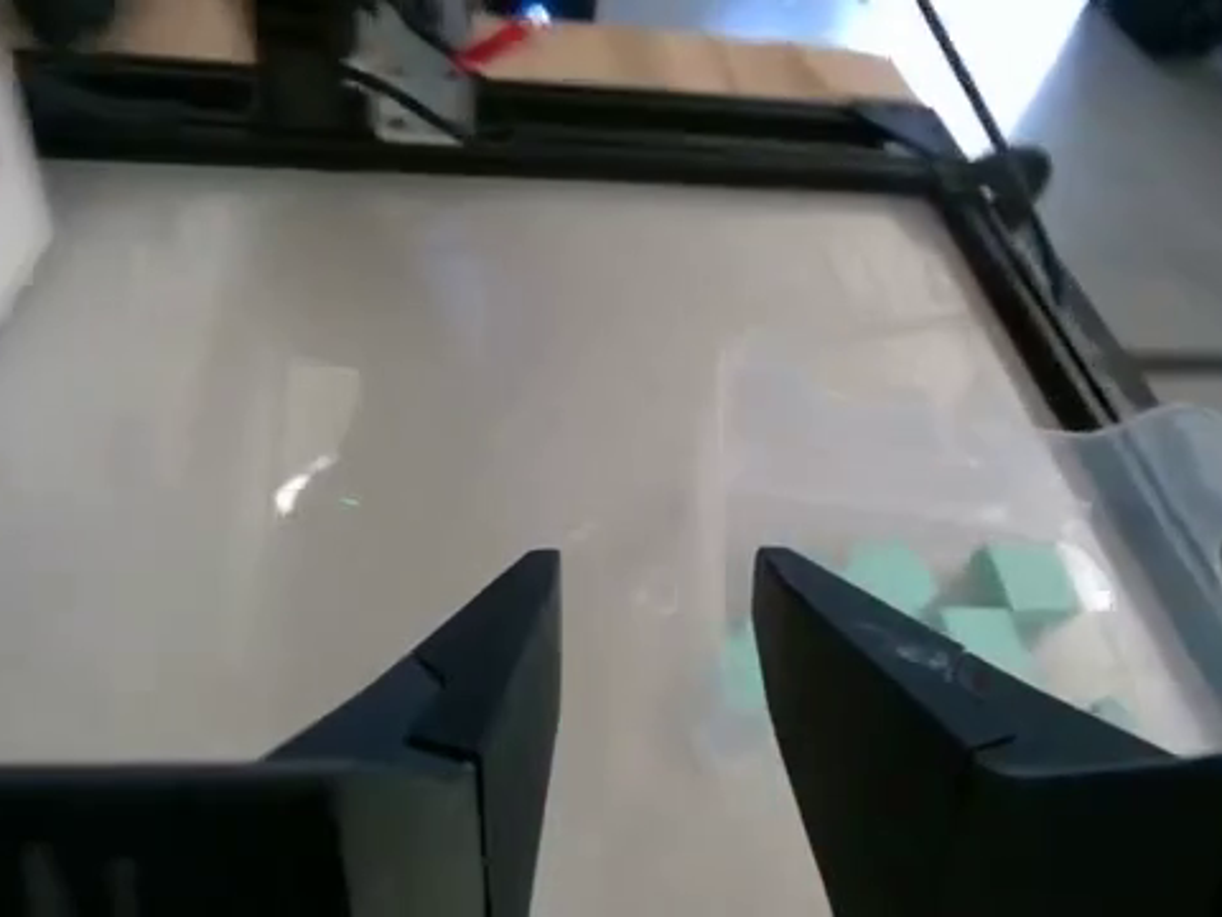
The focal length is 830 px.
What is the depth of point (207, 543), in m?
0.295
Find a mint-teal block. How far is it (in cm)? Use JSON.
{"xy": [991, 632], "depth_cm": 30.7}
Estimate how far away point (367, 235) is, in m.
0.407
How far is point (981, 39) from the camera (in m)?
2.535
